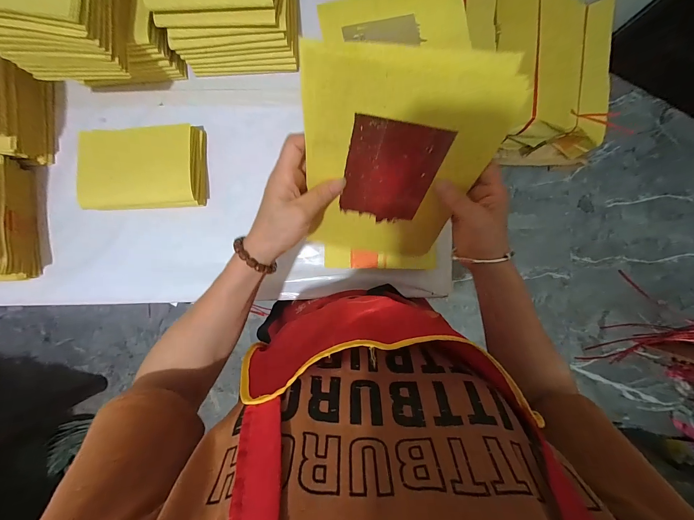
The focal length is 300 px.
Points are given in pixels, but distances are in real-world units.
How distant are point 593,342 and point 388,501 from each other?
5.673 ft

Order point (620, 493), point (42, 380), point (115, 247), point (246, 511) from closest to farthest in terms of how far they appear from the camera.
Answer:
point (246, 511), point (620, 493), point (115, 247), point (42, 380)

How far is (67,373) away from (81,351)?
4.41 inches

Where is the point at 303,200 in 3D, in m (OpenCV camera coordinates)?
(-0.040, -0.054, 0.276)

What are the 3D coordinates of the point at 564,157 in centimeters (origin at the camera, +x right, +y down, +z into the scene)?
(87.8, -41.3, 121.5)

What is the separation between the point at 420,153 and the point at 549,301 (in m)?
1.438

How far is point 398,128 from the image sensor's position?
0.814ft

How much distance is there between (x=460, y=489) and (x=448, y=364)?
0.089 m

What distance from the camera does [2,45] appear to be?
32.8 cm

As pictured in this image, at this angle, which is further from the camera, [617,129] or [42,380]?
[42,380]

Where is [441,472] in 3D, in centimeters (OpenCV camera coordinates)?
(5.1, 11.4, 16.2)

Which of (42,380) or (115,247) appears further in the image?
(42,380)

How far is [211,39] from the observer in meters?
0.407

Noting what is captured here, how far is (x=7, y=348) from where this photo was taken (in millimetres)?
1400

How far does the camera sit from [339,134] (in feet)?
0.830

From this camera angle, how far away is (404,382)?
0.708 ft

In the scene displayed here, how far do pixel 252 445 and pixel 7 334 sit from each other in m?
1.961

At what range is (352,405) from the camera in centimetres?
19.9

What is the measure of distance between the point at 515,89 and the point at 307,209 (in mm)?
186

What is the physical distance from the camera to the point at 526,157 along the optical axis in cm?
128.7

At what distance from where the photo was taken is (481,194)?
0.289 meters

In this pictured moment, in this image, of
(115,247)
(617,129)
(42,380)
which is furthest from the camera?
(42,380)
